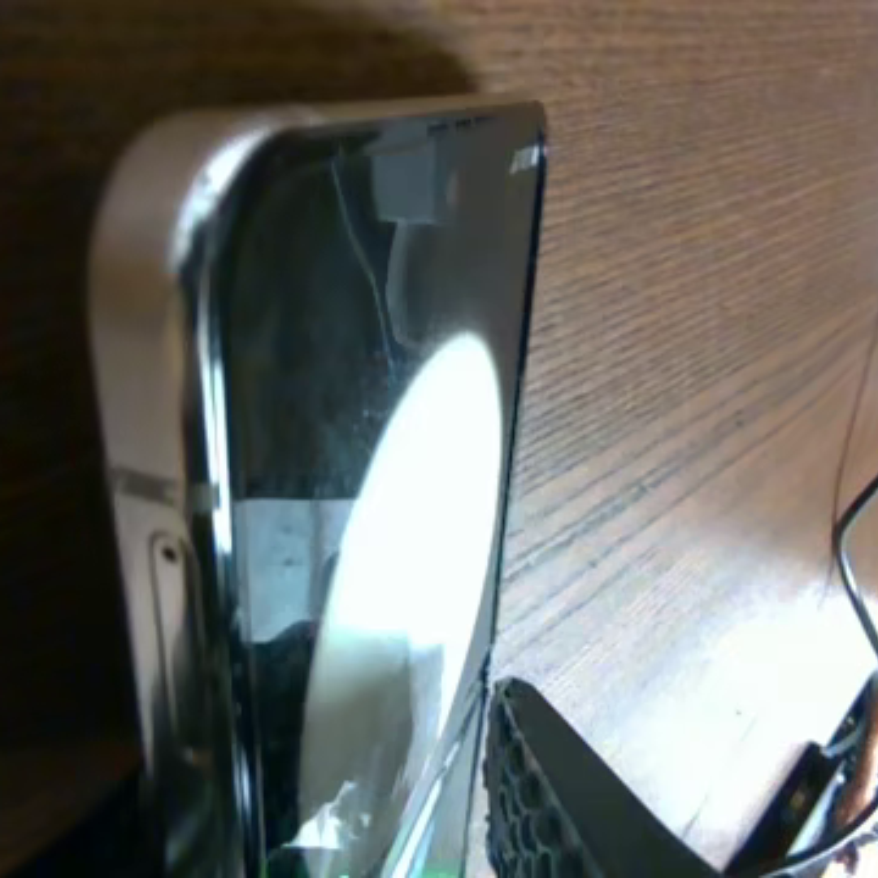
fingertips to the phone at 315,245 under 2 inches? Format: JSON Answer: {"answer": false}
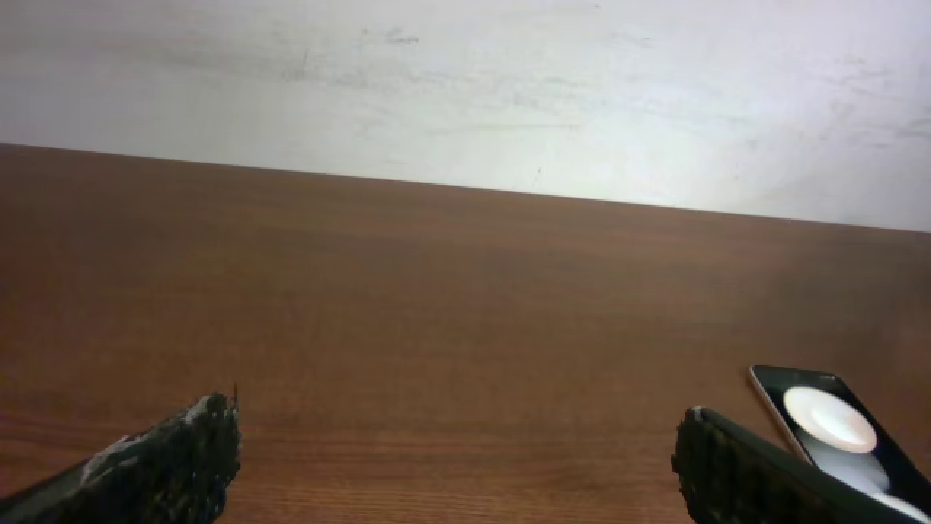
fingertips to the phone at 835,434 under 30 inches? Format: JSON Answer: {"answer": true}
